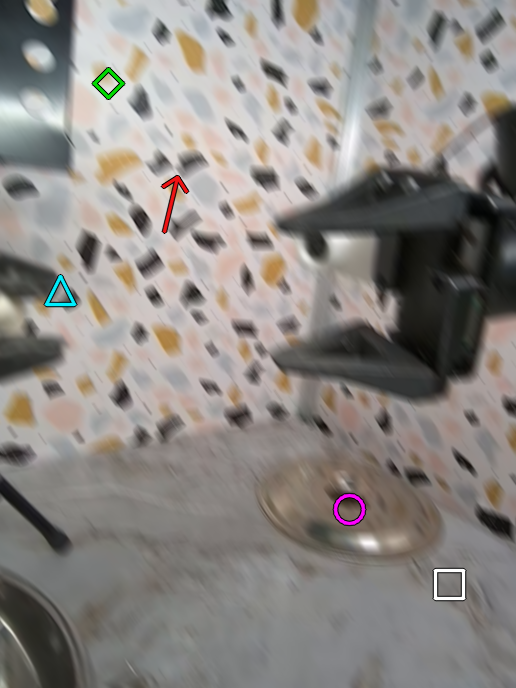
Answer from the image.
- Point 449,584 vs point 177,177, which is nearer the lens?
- Going with point 449,584.
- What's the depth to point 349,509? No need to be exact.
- That's 66cm.
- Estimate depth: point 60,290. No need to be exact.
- The camera is 72cm from point 60,290.
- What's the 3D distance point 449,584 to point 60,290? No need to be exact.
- It's about 66cm.
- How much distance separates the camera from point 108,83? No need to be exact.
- Approximately 67cm.
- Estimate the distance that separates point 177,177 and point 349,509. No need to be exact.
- It's about 60cm.
